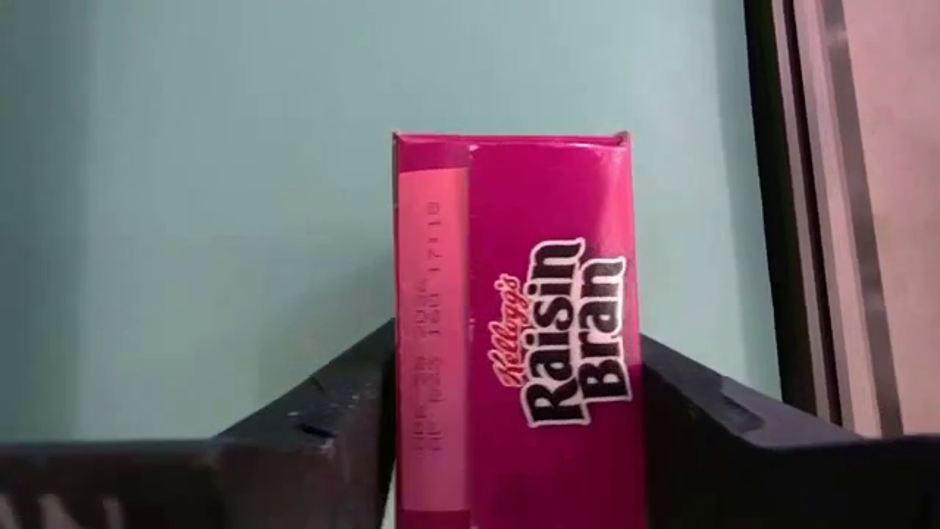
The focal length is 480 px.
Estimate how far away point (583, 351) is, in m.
0.080
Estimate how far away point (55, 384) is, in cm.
15.4
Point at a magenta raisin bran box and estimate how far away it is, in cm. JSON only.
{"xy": [517, 343], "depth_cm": 8.0}
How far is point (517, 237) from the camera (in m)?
0.081
